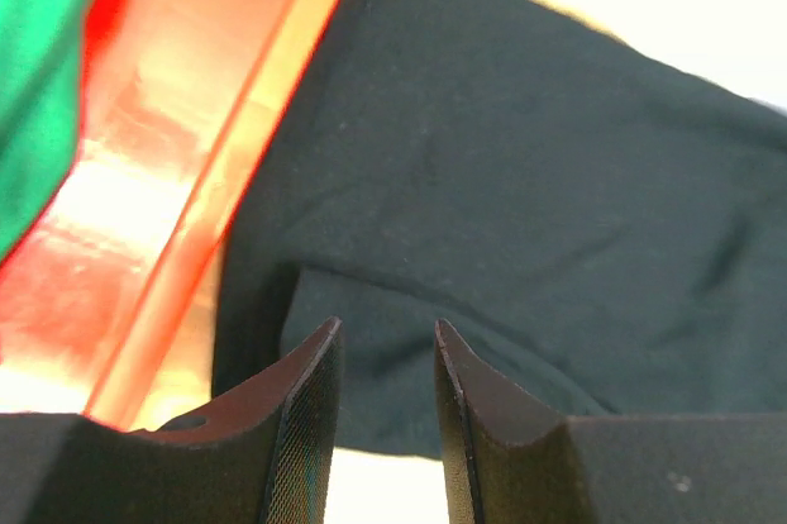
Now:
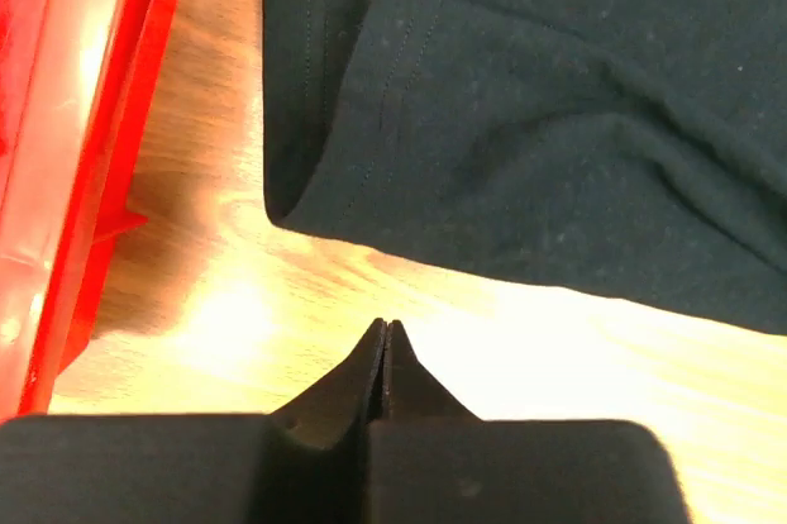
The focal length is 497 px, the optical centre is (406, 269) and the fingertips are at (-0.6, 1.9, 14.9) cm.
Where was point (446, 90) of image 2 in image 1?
[350, 335]
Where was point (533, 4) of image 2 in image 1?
[403, 278]
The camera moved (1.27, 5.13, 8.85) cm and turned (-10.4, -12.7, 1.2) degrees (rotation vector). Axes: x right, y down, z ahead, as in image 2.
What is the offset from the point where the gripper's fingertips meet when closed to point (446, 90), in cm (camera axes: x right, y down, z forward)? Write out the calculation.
In image 1: (350, 335)
Lens distortion: small
With the camera's turn undone = (350, 335) rotated by (10.4, 12.7, -1.2) degrees = (461, 244)
Disparity in y = 244 - 90 = 154 px
Pixels from centre = 244 - 269 = -25 px
Depth = (focal length * move down - pixels from centre * move ahead) / disparity = (497 * 5.13 - (-25) * 8.85) / 154 = (2549.61 - (-221.25)) / 154 = 2770.86 / 154 = 18.0 cm
Right of the camera = (x - centre x) * depth / focal length = (446 - 406) * 18.0 / 497 = 1.4 cm
Down from the camera = (y - centre y) * depth / focal length = (90 - 269) * 18.0 / 497 = -6.5 cm
Offset = (right, down, depth) - fingertips = (1.4, -6.5, 18.0) - (-0.6, 1.9, 14.9) = (2.0, -8.4, 3.1) cm
If I closed now, would that point be between the fingertips? no
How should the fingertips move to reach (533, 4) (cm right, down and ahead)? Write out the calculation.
In image 1: (403, 278)
Lens distortion: small
With the camera's turn undone = (403, 278) rotated by (10.4, 12.7, -1.2) degrees = (515, 185)
Disparity in y = 185 - 4 = 181 px
Pixels from centre = 185 - 269 = -84 px
Depth = (focal length * move down - pixels from centre * move ahead) / disparity = (497 * 5.13 - (-84) * 8.85) / 181 = (2549.61 - (-743.4)) / 181 = 3293.01 / 181 = 18.2 cm
Right of the camera = (x - centre x) * depth / focal length = (533 - 406) * 18.2 / 497 = 4.7 cm
Down from the camera = (y - centre y) * depth / focal length = (4 - 269) * 18.2 / 497 = -9.7 cm
Offset = (right, down, depth) - fingertips = (4.7, -9.7, 18.2) - (-0.6, 1.9, 14.9) = (5.3, -11.6, 3.3) cm
If I closed now, would that point be between the fingertips? no
